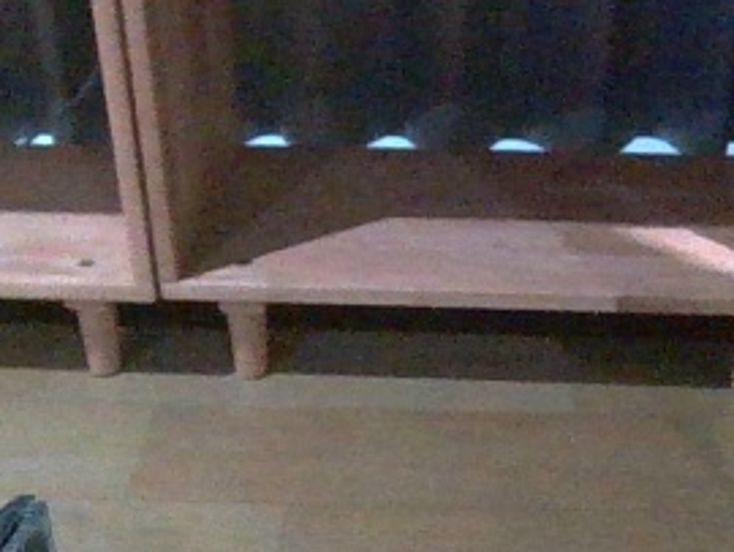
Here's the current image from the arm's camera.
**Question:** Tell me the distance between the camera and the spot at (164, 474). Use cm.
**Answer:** 91.2 cm

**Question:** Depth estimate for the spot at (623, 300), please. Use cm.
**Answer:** 88.0 cm

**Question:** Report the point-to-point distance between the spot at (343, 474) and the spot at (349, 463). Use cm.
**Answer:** 1.6 cm

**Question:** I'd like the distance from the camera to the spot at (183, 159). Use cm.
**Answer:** 91.6 cm

